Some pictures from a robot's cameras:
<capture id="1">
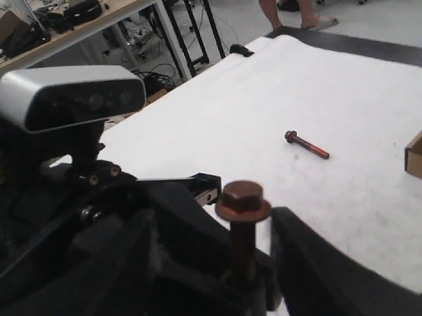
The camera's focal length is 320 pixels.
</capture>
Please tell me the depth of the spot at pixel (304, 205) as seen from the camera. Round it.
0.40 m
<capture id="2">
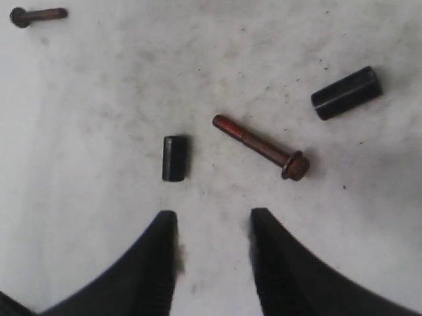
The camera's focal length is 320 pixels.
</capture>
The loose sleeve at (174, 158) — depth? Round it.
0.25 m
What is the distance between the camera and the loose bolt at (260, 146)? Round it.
0.21 m
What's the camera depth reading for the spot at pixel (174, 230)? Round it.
0.11 m
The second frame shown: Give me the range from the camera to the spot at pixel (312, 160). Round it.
0.21 m
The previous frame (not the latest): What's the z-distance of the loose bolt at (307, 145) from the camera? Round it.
0.47 m
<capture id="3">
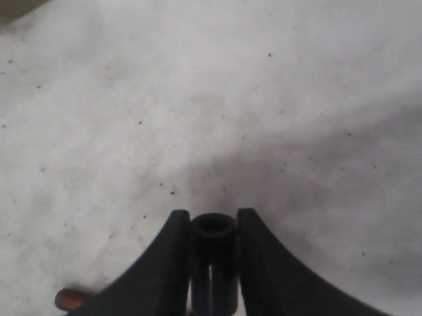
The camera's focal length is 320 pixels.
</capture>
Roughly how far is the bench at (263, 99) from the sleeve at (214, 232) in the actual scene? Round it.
0.05 m
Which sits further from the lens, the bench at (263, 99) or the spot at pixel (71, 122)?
The spot at pixel (71, 122)
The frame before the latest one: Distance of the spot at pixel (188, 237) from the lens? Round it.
0.27 m
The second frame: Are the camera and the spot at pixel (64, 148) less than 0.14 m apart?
No
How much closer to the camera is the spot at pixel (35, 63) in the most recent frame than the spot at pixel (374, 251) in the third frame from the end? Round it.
0.19 m
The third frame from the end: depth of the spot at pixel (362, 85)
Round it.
0.56 m
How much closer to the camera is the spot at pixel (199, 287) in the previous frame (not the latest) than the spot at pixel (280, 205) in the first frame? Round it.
0.15 m
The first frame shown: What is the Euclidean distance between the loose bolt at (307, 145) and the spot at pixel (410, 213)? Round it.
0.16 m
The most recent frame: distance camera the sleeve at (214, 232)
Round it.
0.11 m
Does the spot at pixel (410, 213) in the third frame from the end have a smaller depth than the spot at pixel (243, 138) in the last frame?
No
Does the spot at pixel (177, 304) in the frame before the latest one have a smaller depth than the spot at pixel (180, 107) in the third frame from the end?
Yes
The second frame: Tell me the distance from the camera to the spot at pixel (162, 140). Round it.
0.27 m
